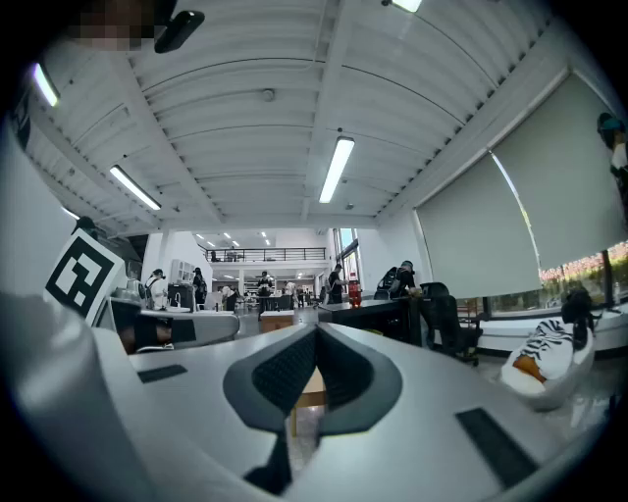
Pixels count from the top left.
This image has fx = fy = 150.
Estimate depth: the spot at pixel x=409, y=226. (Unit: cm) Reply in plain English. The distance from the camera to the spot at pixel x=409, y=226 is 258.2 cm.
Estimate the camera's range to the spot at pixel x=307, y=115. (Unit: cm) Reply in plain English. The camera sees the spot at pixel x=307, y=115 at a depth of 126.5 cm.
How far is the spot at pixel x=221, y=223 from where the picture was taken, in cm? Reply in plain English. From the viewpoint of this photo, the spot at pixel x=221, y=223 is 298.8 cm away.
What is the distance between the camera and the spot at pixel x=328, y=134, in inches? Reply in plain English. Looking through the camera, the spot at pixel x=328, y=134 is about 60.1 in away.
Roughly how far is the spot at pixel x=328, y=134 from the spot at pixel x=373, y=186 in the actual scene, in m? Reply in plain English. Straight-line distance, the spot at pixel x=328, y=134 to the spot at pixel x=373, y=186: 1.375 m.
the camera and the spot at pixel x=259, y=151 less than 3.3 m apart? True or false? true
